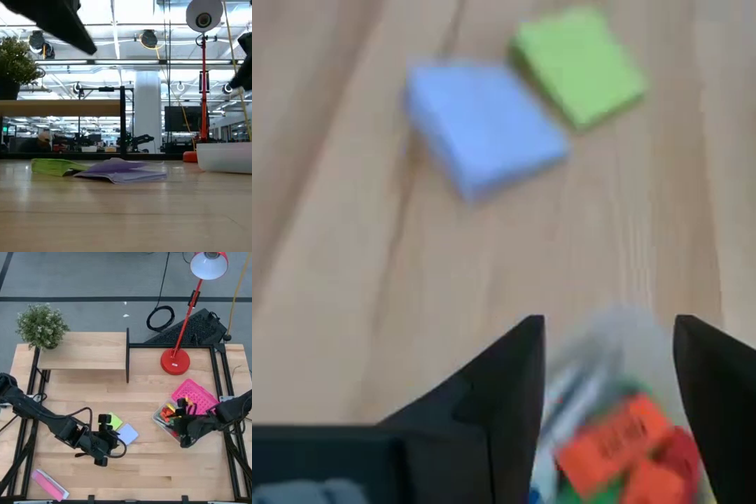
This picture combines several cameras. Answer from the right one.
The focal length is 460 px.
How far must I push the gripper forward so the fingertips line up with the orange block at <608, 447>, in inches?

2 inches

